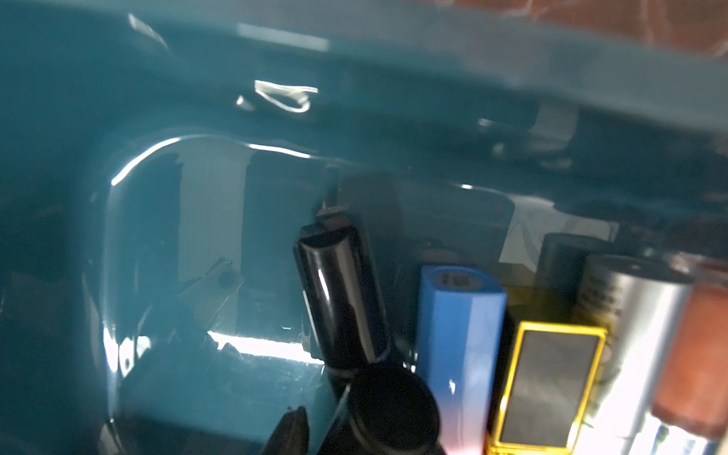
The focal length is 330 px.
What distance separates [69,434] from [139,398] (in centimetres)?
2.0

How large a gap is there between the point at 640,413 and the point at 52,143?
165 millimetres

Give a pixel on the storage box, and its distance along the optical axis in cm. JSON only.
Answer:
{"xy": [46, 148], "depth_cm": 7.5}

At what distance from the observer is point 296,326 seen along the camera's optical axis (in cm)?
10.8

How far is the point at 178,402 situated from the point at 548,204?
139 mm

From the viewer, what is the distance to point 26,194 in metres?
0.08

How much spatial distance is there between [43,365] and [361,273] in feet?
0.32

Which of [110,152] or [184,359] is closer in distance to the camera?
[110,152]

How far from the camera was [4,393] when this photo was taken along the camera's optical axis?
0.265ft

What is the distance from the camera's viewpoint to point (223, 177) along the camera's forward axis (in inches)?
3.78

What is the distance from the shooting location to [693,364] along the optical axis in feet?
0.30

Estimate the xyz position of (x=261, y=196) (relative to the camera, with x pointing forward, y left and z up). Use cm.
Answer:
(9.8, 3.1, 0.9)

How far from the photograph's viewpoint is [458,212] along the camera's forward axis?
99 millimetres

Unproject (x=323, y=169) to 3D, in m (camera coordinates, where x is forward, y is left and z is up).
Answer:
(0.095, 0.012, 0.015)

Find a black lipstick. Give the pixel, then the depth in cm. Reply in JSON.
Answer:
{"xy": [392, 410], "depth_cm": 6.7}

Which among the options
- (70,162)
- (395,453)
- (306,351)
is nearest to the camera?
(395,453)

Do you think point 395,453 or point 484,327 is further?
point 484,327

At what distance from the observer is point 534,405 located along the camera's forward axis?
0.296 ft

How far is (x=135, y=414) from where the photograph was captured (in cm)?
11.7
